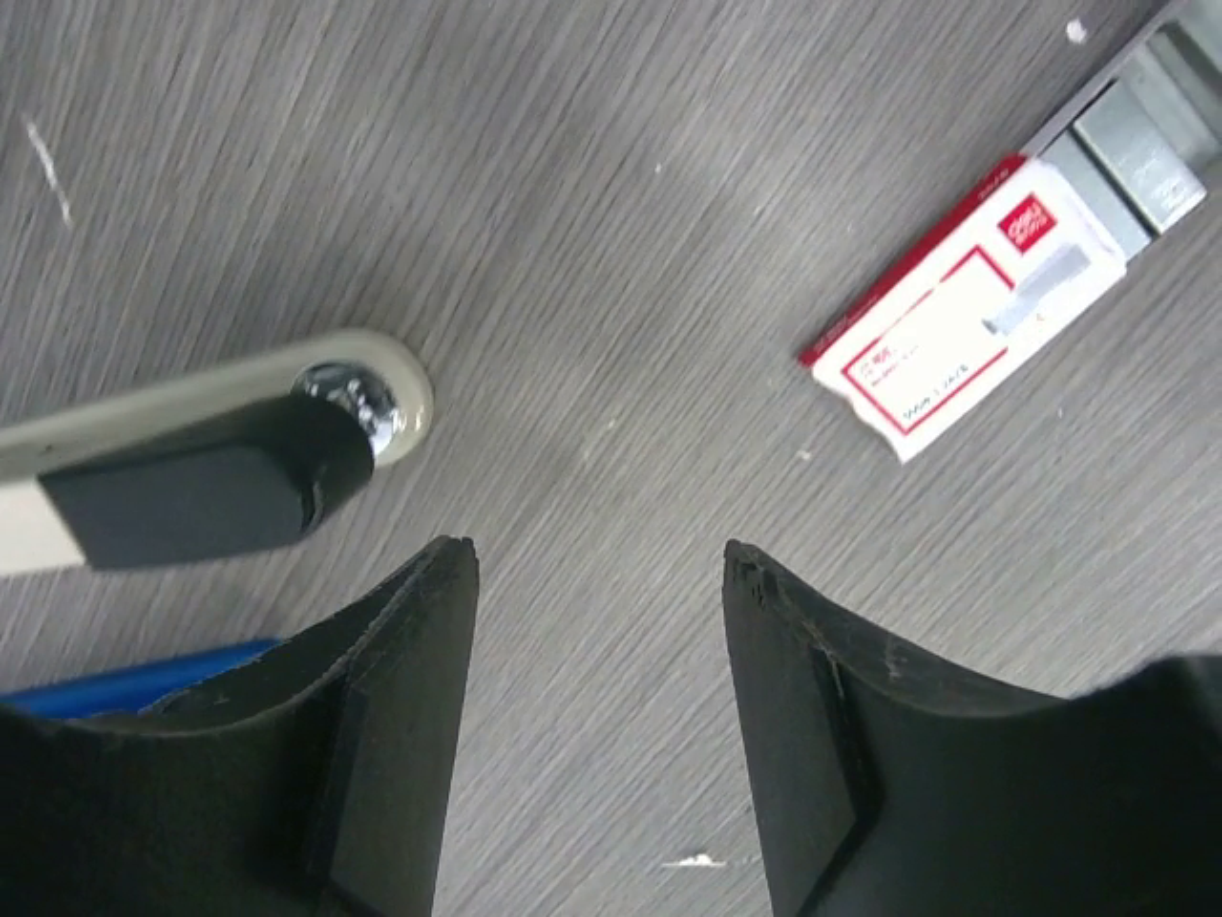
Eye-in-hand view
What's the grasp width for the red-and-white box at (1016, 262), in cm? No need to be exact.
about 4 cm
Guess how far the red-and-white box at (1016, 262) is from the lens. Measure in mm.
about 175 mm
